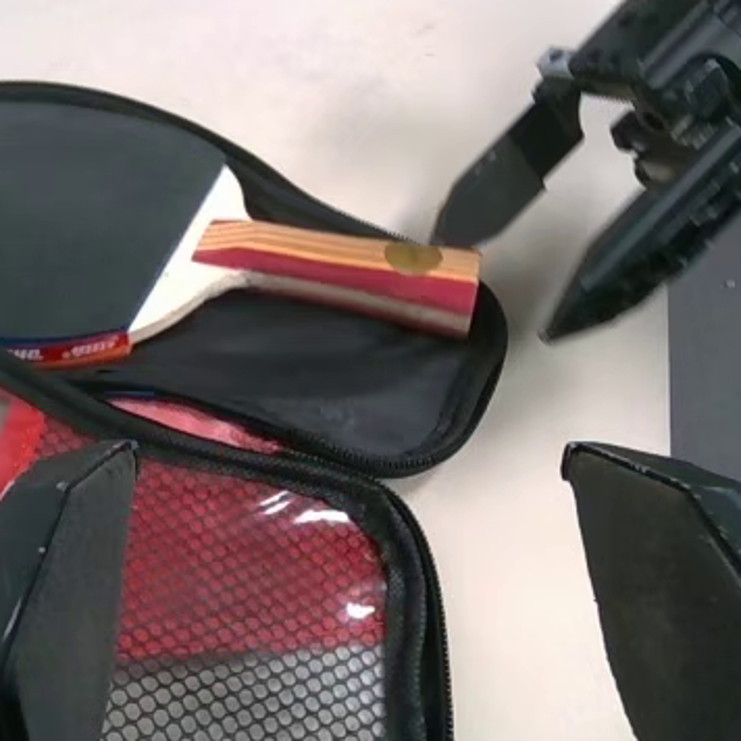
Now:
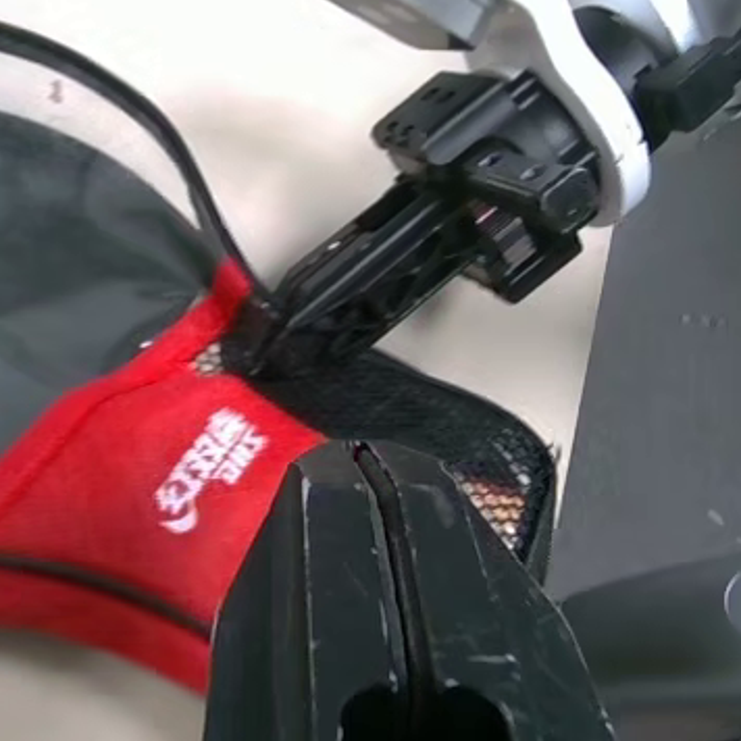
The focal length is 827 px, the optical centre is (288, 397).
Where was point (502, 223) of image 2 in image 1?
moved
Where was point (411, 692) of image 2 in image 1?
on the gripper
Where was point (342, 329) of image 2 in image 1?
moved
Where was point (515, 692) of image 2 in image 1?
on the gripper
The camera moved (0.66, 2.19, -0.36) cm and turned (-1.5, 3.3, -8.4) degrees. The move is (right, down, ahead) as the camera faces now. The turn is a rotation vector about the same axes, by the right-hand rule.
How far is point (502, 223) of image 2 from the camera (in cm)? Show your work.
Same point in image 1: it moved, so can't triangulate
Depth by eye ~ 21.3 cm
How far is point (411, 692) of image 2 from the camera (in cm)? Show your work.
Same point in image 1: it moves with the camera, so can't triangulate
Depth by eye ~ 6.1 cm
